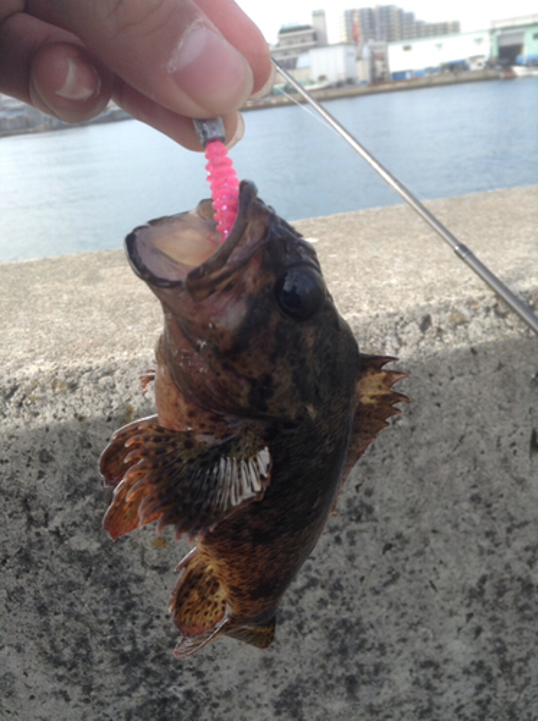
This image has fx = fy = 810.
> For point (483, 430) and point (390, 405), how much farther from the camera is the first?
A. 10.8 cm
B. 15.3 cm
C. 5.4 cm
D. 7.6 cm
D.
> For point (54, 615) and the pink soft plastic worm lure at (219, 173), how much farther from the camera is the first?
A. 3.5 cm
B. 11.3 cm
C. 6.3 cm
B.
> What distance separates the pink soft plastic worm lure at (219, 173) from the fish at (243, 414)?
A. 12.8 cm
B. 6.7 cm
B.
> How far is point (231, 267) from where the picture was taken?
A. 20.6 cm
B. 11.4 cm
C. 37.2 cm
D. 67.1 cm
A.
